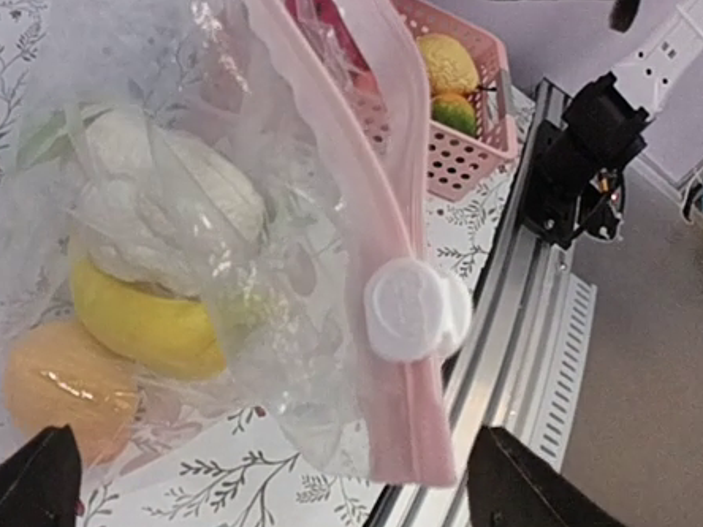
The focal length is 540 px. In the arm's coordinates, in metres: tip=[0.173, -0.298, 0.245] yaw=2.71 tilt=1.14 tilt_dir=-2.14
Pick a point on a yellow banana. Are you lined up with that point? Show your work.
Yellow banana: pixel (143, 320)
Spot straight below the gripper: (156, 516)
Offset right in the picture ≈ -0.023 m
Offset up in the picture ≈ 0.082 m
Picture right, in the arm's axes = (cos(yaw), sin(yaw)) = (cos(2.71), sin(2.71)) = (-0.908, 0.418)
Picture up, in the arm's axes = (-sin(yaw), cos(yaw)) = (-0.418, -0.908)
Move = offset right × picture right + offset up × picture up = -0.023 × (-0.908, 0.418) + 0.082 × (-0.418, -0.908) = (-0.013, -0.084) m
Goal = tip + move = (0.173, -0.298) + (-0.013, -0.084) = (0.160, -0.382) m
Length of the move = √((-0.013)² + (-0.084)²) = 0.085 m
Lined up (within 0.02 m)? 0.085 ≥ 0.02, so no
